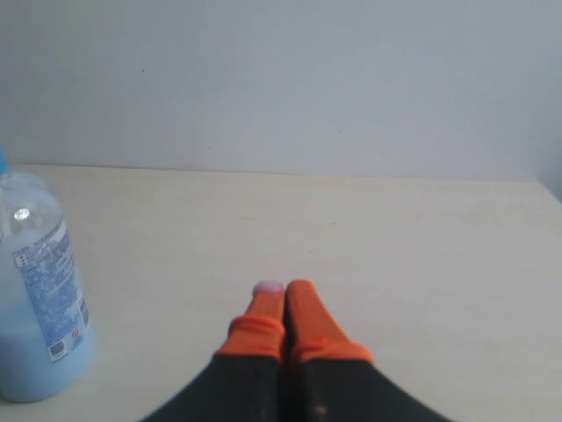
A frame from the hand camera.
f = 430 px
- How far from the camera would you say the spot at (346, 87) is? Round it. Reply in plain English.
- The estimated depth of the spot at (346, 87) from the camera is 63 cm.
- Compute the depth of the spot at (457, 368) in camera coordinates. Round it. Reply in plain English.
- Judging by eye, the spot at (457, 368) is 40 cm from the camera.
- what is distance of the spot at (19, 159) to the camera
Round it. Reply in plain English.
- The spot at (19, 159) is at a depth of 71 cm.
